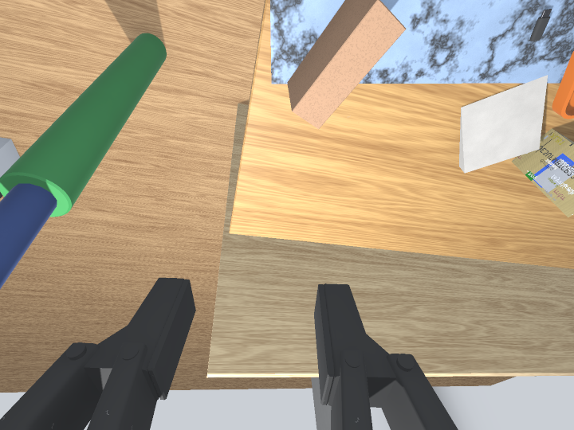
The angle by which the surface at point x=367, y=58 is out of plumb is 90°.
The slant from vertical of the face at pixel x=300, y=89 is 0°.
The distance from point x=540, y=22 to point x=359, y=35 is 22.8 centimetres.
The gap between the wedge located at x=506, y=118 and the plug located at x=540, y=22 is 5.4 centimetres.
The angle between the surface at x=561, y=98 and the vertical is 1°.
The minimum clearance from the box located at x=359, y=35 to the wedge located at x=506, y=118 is 17.5 centimetres.
